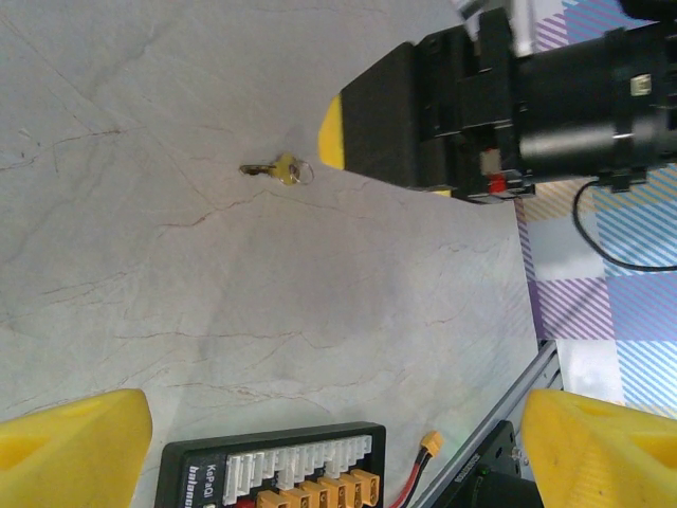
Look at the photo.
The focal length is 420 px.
Does the black charging board at (275, 472) appear on the left or right relative to the tool tip?
Answer:
left
What's the camera's distance to the black charging board at (275, 472) (centimeters)? Roughly is fine. Leave out the unit.
Answer:
21
In the end effector frame, what up/down move lines me up with the black charging board at (275, 472) (centimeters)? Roughly is fine. Leave out the unit. Count down as positive.
Answer:
12
